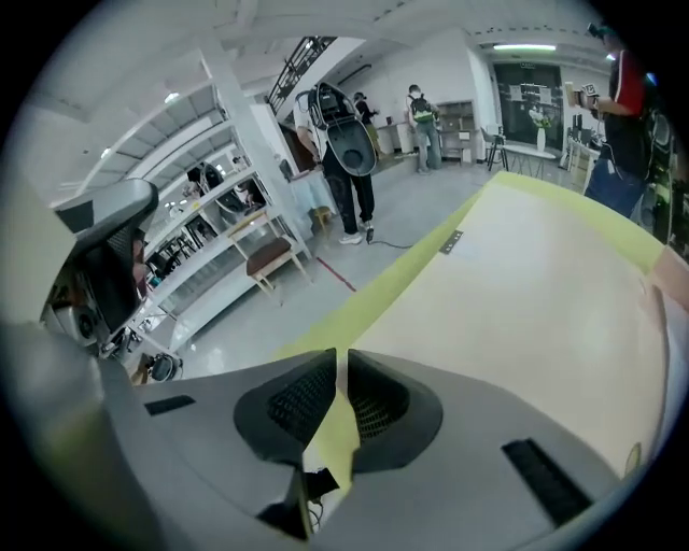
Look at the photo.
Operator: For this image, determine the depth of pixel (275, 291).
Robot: 1.53 meters
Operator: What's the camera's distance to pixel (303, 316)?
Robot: 1.20 meters
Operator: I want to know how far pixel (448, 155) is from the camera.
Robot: 2.70 meters
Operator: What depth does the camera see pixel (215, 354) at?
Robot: 1.20 meters
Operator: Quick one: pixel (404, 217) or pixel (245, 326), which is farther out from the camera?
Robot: pixel (404, 217)
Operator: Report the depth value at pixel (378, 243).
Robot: 1.54 meters
